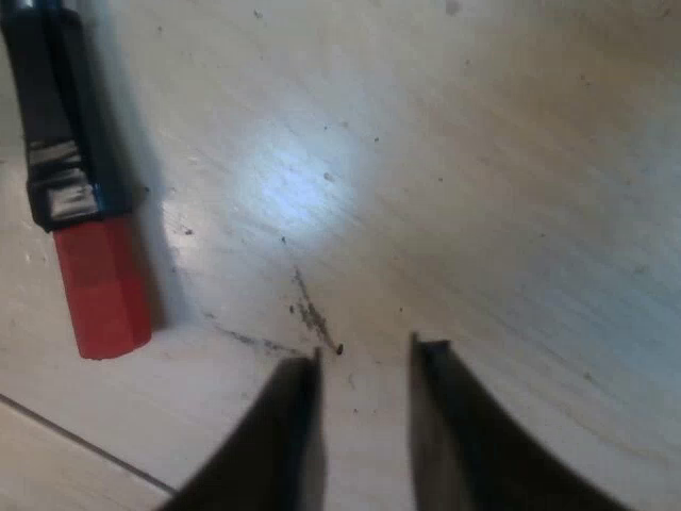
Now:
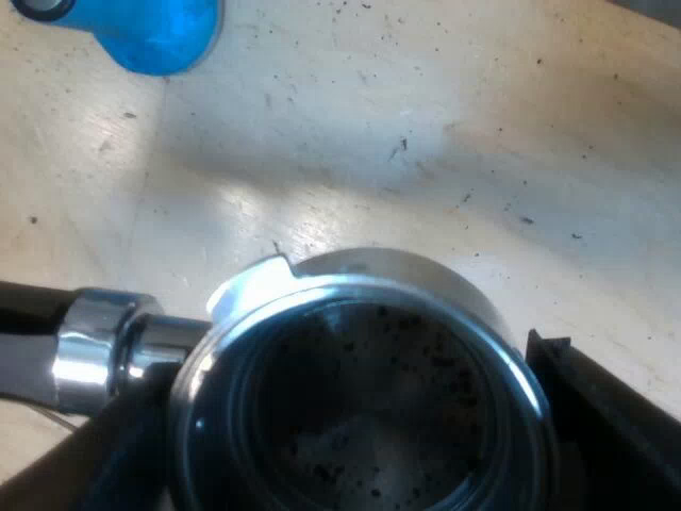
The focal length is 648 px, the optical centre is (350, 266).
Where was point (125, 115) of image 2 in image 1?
out of view
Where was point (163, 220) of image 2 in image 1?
out of view
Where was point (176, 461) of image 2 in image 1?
out of view
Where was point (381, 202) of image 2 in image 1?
out of view
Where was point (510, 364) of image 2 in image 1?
out of view
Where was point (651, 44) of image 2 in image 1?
out of view
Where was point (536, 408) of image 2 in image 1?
out of view
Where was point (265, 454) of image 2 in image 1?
out of view
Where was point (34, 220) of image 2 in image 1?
out of view
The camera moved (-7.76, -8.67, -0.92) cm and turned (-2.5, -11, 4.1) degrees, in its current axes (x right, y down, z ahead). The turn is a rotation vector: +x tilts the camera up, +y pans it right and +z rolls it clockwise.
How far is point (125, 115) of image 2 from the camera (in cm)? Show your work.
Match in image 1: out of view, so can't triangulate
Depth by eye ≈ 26.1 cm
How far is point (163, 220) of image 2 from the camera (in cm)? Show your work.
Match in image 1: out of view, so can't triangulate
Depth by eye ≈ 26.8 cm
